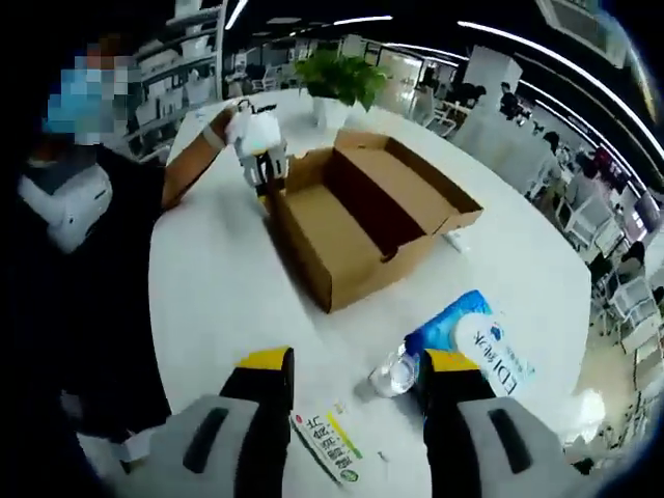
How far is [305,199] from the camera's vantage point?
1.504ft

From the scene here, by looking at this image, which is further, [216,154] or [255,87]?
[255,87]

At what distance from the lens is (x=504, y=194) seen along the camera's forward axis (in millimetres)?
648

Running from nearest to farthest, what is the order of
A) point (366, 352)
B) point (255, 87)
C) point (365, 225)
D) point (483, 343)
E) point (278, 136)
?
point (483, 343) < point (366, 352) < point (278, 136) < point (365, 225) < point (255, 87)

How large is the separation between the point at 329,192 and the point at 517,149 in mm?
881

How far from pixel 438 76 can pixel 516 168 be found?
17.163 ft

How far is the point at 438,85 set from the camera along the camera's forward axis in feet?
12.544

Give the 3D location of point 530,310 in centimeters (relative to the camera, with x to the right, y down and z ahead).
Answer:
(39.3, 12.4, 33.7)

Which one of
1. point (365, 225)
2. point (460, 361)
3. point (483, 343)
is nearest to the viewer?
point (460, 361)

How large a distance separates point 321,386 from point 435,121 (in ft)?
9.872

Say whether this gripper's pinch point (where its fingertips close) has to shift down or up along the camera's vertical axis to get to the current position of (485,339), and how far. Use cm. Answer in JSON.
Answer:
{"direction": "down", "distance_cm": 3.2}

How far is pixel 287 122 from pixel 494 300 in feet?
3.120

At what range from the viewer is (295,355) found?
25.9 cm

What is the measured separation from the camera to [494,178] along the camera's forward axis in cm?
72.0

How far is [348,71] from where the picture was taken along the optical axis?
0.559 metres

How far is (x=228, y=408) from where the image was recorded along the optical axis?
52 mm

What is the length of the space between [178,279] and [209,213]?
17.2 centimetres

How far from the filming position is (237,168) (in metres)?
0.524

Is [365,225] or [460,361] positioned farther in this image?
[365,225]

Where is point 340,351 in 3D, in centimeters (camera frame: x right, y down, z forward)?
(-1.0, 13.1, 27.1)

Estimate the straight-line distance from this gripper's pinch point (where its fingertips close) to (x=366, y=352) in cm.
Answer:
16.7

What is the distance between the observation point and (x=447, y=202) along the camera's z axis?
401 mm

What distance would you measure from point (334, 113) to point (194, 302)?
0.781 metres

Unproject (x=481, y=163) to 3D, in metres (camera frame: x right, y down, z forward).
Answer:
(0.621, -0.419, 0.818)

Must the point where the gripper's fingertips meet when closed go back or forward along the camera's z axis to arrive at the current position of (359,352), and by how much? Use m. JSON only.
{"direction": "forward", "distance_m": 0.146}

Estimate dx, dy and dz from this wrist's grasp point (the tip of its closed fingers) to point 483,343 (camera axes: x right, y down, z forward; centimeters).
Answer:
(12.3, 3.5, 4.5)
